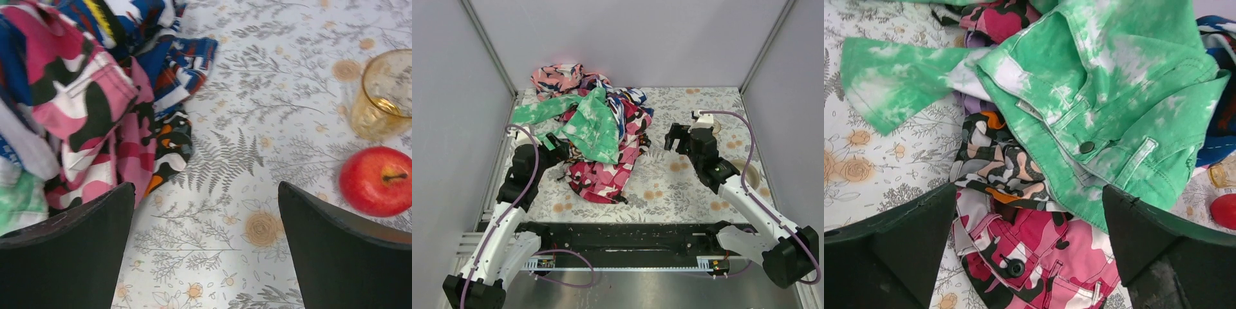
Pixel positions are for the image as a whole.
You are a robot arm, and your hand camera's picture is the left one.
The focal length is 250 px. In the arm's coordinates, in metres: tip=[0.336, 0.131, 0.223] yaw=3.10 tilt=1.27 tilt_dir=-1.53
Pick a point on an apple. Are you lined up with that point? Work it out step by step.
Apple: pixel (376, 181)
Spot straight below the gripper: (246, 227)
Offset right in the picture ≈ 0.144 m
Offset up in the picture ≈ 0.034 m
Picture right, in the arm's axes = (cos(yaw), sin(yaw)) = (cos(3.10), sin(3.10)) = (-0.999, 0.042)
Picture up, in the arm's axes = (-sin(yaw), cos(yaw)) = (-0.042, -0.999)
Move = offset right * picture right + offset up * picture up = 0.144 * (-0.999, 0.042) + 0.034 * (-0.042, -0.999) = (-0.145, -0.028) m
Goal = tip + move = (0.336, 0.131) + (-0.145, -0.028) = (0.191, 0.103) m
Distance to move = sqrt((-0.145)^2 + (-0.028)^2) = 0.148 m
Lined up (within 0.02 m)? 0.148 >= 0.02, so no
